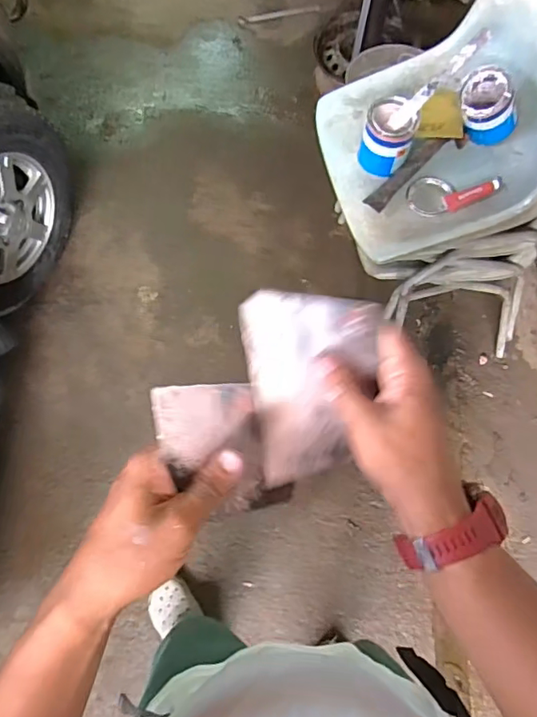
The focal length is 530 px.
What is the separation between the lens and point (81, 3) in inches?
86.81

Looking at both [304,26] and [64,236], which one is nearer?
[64,236]

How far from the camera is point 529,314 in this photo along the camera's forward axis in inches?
64.33

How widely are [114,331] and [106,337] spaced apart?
0.029 metres

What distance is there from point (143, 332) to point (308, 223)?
0.662 meters

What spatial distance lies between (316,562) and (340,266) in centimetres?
90.7

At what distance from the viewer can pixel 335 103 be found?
1.188 m

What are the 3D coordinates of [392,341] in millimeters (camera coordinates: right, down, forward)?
(92, -13, 391)

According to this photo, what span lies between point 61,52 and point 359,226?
1.801m

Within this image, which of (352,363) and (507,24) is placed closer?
(352,363)

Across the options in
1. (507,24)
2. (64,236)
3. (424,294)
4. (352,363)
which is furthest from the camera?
(64,236)

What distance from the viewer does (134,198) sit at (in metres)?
1.907

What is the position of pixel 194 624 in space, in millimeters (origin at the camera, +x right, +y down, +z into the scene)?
(-128, 459, 909)

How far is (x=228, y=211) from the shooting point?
186.0cm

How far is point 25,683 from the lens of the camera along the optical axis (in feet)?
1.008

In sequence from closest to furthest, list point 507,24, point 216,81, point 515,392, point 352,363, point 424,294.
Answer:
point 352,363 → point 507,24 → point 424,294 → point 515,392 → point 216,81

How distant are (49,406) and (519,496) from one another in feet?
4.460

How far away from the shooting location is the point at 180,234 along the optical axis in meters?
1.861

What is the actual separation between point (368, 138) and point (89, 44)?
1676 millimetres

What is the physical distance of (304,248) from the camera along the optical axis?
1753 mm

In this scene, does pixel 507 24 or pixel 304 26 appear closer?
pixel 507 24

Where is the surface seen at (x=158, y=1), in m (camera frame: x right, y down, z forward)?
(-0.458, -1.489, 2.196)

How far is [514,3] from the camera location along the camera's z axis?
1006 mm
